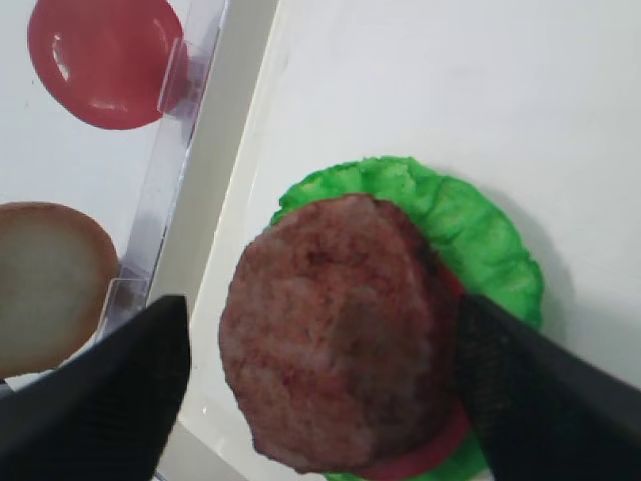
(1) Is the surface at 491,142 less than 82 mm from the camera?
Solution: No
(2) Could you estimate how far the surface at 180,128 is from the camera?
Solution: Around 249 mm
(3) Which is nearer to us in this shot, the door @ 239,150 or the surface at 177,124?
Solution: This image doesn't seem to have a door in it.
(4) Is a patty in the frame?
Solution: Yes
